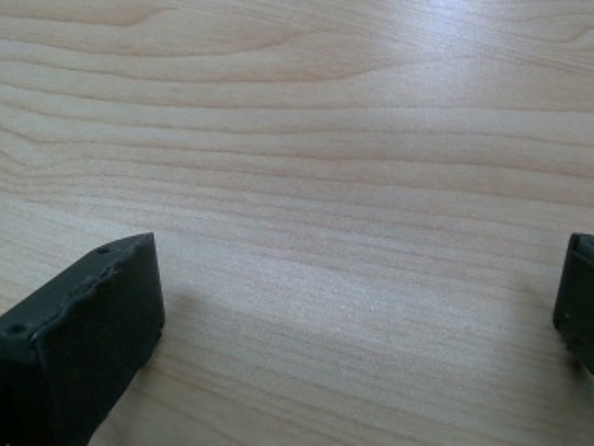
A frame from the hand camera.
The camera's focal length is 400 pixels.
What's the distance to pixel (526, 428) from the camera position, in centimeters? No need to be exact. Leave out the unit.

8

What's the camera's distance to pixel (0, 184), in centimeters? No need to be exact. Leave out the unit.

12

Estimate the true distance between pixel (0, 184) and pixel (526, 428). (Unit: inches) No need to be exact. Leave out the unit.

6

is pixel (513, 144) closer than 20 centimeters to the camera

yes

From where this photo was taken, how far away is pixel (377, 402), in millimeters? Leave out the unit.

87

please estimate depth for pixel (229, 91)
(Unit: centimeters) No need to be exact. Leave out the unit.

13

